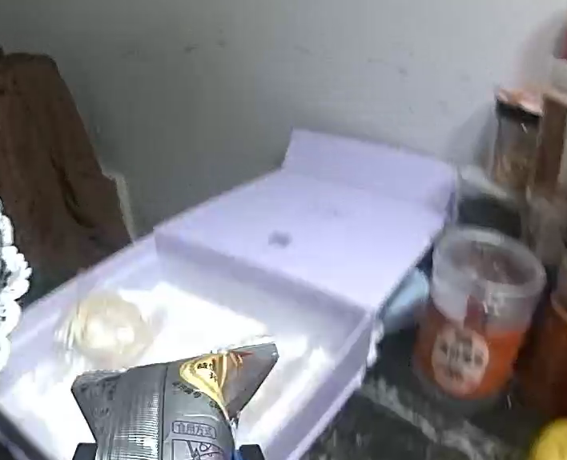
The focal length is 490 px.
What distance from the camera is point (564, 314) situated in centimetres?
31.2

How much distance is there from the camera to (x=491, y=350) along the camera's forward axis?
0.321m

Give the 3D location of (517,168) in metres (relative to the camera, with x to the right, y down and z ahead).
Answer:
(0.229, -0.068, 0.440)

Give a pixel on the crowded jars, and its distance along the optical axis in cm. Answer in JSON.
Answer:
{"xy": [484, 318], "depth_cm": 31.3}

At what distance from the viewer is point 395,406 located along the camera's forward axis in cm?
35.0

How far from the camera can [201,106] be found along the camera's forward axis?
29.75 inches

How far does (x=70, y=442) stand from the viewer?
298mm

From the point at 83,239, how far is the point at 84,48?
38.9cm

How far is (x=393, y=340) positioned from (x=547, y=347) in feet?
0.457

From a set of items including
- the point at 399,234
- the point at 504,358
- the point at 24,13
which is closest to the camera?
the point at 504,358

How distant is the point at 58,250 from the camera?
2.796ft

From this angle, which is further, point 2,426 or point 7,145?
point 7,145

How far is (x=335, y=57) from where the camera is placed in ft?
1.904

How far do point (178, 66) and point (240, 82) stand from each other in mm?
131

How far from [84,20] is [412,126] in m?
0.658

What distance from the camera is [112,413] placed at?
0.360 feet

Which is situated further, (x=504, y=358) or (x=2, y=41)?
(x=2, y=41)

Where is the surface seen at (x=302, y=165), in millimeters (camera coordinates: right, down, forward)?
(25, -81, 615)
